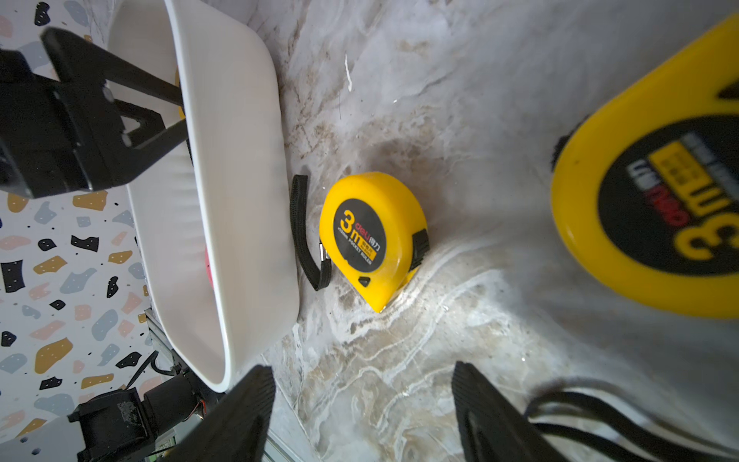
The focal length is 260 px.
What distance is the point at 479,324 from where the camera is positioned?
124mm

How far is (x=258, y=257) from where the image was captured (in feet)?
0.540

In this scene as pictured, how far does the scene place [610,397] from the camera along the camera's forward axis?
98mm

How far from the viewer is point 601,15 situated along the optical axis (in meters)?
0.082

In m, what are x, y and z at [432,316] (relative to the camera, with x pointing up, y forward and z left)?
(-0.044, 0.139, -0.037)

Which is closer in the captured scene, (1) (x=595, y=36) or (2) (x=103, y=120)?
(1) (x=595, y=36)

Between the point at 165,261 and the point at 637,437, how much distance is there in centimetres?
33.3

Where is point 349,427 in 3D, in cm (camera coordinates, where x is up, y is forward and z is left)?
(-14.4, 20.2, 1.1)

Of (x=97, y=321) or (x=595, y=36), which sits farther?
(x=97, y=321)

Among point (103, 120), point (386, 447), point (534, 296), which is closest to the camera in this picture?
point (534, 296)

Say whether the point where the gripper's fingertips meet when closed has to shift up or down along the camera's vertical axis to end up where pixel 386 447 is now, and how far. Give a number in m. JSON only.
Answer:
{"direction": "down", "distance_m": 0.090}

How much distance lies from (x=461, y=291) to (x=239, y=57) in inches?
6.54

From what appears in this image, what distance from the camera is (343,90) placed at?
5.87 inches

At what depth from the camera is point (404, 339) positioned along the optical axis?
0.153m

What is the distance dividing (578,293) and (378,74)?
127mm

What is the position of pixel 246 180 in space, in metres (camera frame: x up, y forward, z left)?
(0.027, 0.153, 0.069)

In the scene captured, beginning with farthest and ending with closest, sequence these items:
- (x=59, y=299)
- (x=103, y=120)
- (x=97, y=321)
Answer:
1. (x=97, y=321)
2. (x=59, y=299)
3. (x=103, y=120)

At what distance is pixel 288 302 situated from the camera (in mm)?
192

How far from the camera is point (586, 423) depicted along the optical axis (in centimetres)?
10.2

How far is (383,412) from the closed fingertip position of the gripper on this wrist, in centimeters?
10.4

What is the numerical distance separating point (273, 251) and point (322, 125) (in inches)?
3.32

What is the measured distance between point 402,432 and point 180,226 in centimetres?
26.2

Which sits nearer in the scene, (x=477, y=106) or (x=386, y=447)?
(x=477, y=106)

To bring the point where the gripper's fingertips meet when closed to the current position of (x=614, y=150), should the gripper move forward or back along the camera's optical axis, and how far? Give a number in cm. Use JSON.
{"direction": "back", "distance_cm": 2.8}

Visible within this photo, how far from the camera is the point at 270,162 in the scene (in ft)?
0.551

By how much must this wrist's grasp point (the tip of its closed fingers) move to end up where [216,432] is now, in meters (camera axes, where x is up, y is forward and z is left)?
(0.005, -0.032, 0.036)

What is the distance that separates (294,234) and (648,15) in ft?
0.613
